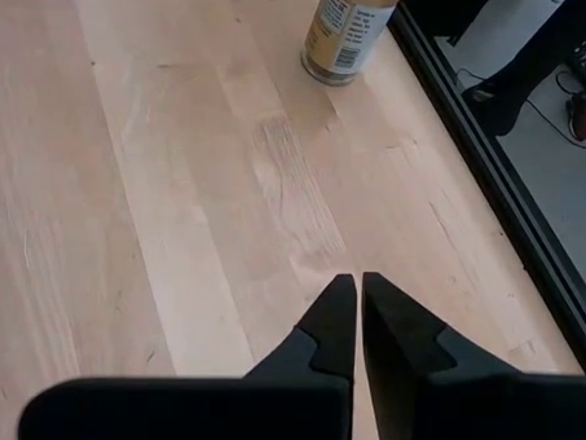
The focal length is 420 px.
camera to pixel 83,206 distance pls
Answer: 28.1 centimeters
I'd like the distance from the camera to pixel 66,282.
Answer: 25.8 centimeters
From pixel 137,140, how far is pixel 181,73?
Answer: 7.7 centimeters
